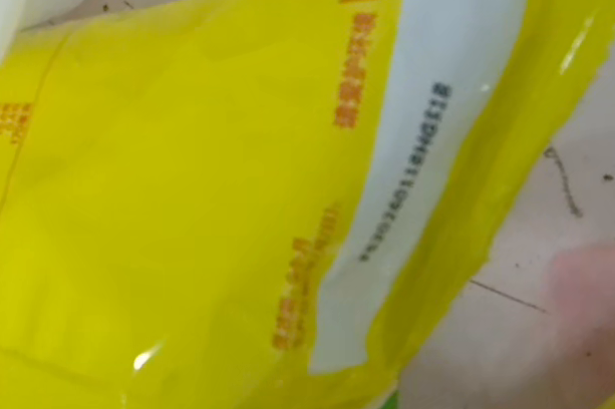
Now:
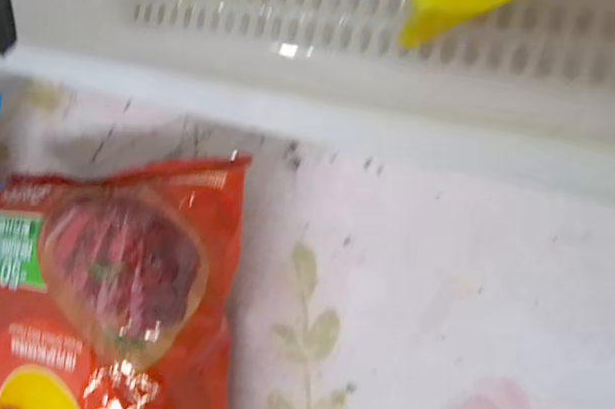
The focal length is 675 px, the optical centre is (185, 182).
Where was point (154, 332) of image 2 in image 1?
out of view
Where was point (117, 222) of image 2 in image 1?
out of view
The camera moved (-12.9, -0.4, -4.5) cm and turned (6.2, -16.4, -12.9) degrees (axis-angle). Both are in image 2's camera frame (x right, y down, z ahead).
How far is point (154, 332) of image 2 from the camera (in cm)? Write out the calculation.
Same point in image 1: out of view, so can't triangulate
Depth by eye: about 28.9 cm
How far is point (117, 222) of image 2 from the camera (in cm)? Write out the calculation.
Same point in image 1: out of view, so can't triangulate
Depth by eye: about 30.4 cm
